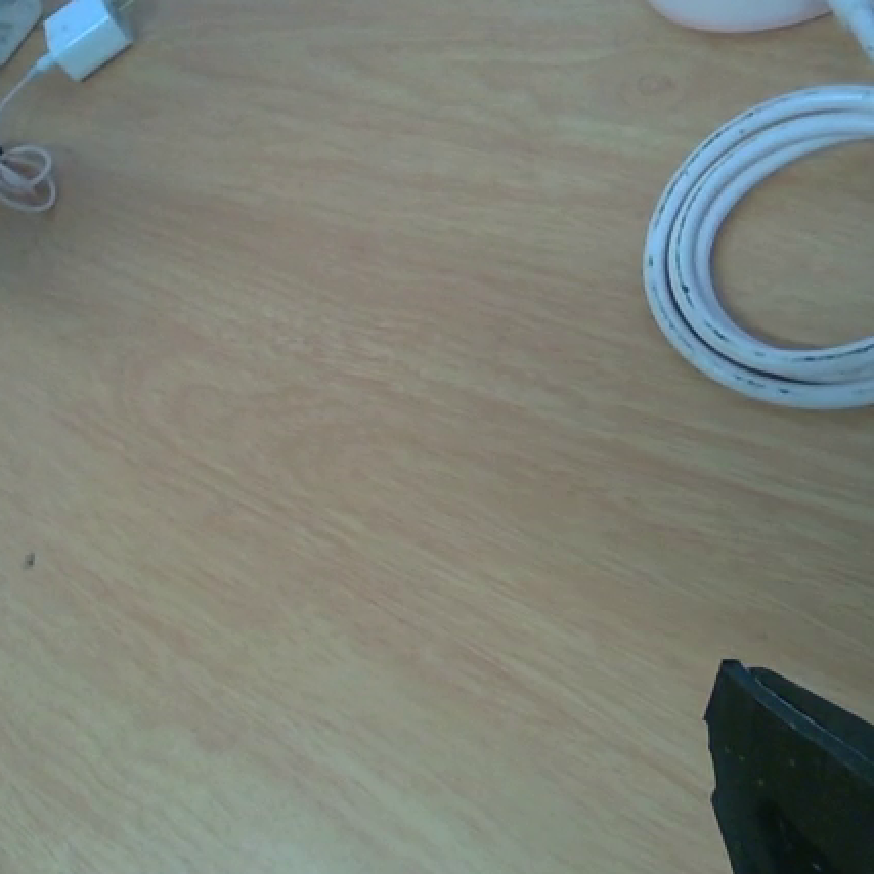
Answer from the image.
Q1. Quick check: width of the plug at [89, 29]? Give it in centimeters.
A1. Roughly 4.0 centimeters

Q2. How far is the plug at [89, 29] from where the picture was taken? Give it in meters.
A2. Roughly 0.461 meters

